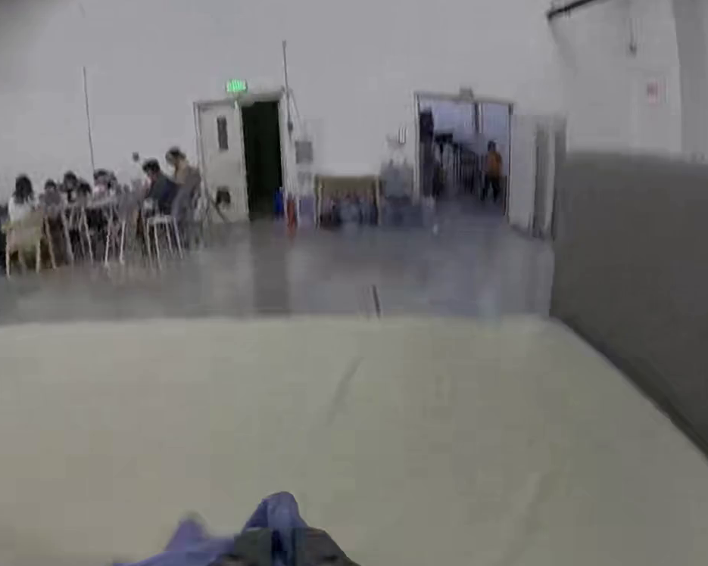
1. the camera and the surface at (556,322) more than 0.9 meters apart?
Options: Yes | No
Yes
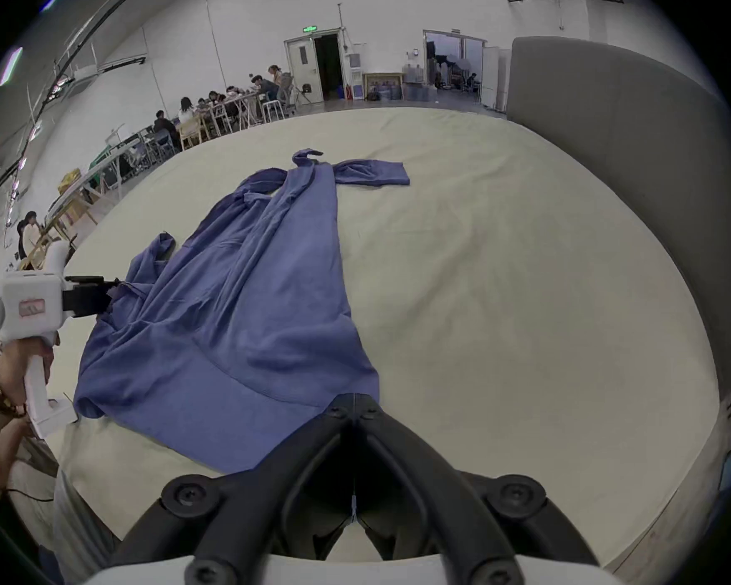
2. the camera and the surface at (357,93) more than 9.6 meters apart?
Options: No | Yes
No
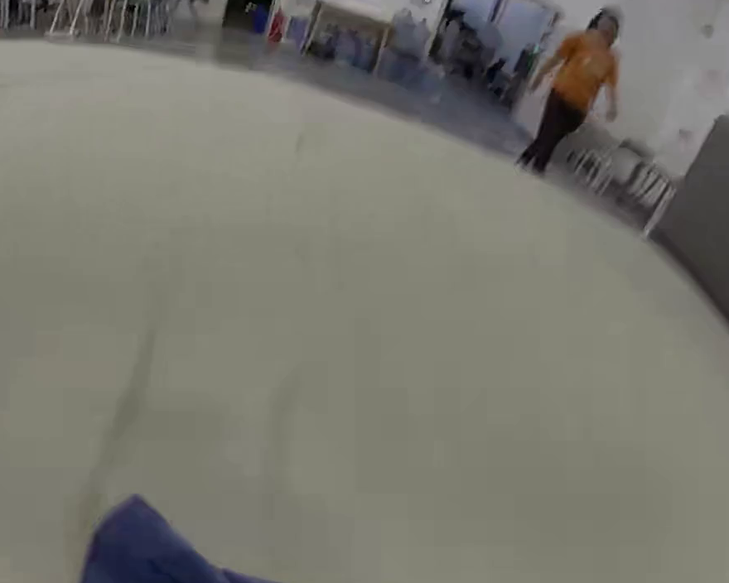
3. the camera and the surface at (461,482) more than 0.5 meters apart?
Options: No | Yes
No
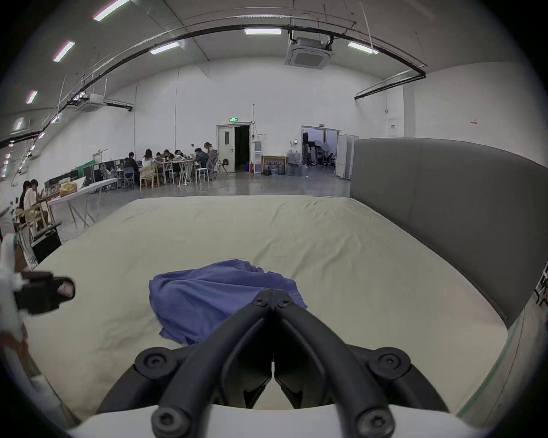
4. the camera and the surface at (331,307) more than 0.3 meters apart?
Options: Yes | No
Yes
